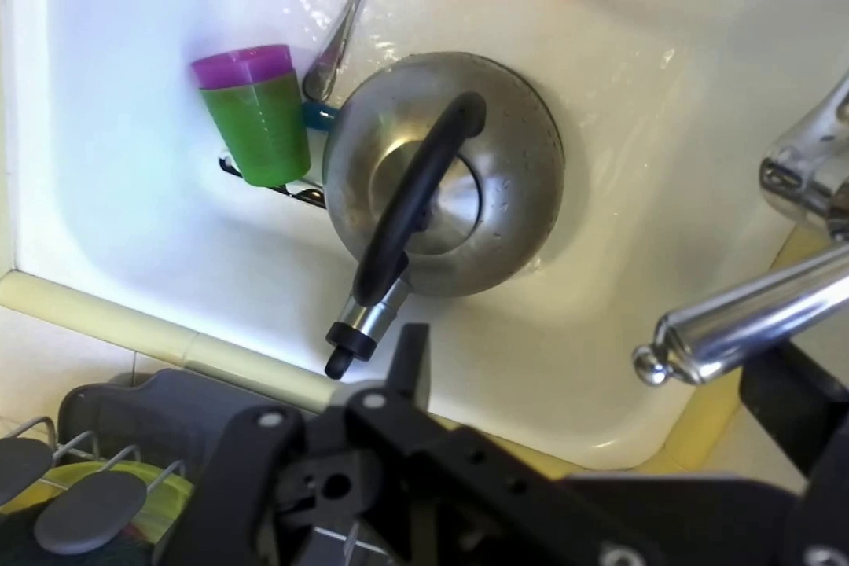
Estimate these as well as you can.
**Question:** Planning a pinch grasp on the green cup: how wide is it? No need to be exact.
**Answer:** approx. 6cm

